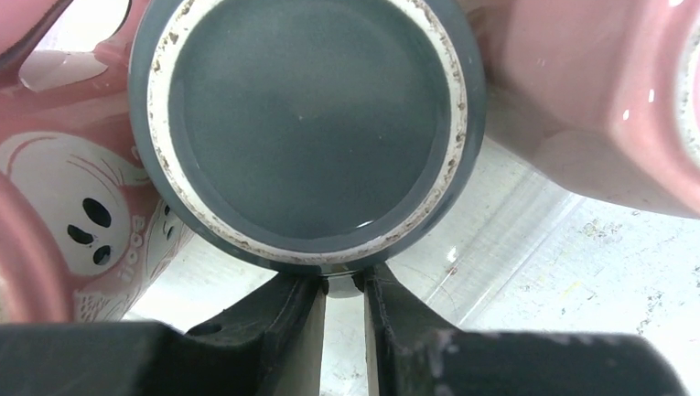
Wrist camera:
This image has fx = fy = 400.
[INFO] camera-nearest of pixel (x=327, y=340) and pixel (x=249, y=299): pixel (x=249, y=299)
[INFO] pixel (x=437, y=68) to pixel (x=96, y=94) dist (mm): 92
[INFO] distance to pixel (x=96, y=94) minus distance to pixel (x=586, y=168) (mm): 24
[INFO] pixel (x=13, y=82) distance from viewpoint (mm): 86
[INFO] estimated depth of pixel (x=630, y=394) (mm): 29
